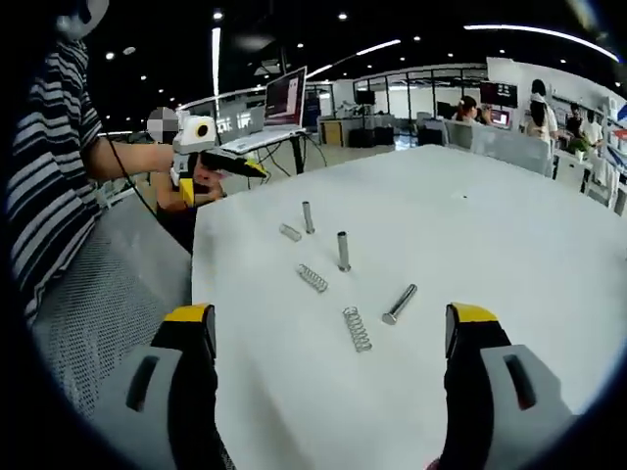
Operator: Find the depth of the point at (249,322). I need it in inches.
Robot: 8.1 in
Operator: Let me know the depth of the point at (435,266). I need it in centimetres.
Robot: 26.0 cm
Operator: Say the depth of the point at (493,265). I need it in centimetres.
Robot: 23.8 cm
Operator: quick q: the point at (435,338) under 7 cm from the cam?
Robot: no
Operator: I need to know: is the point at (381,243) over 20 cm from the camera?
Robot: yes
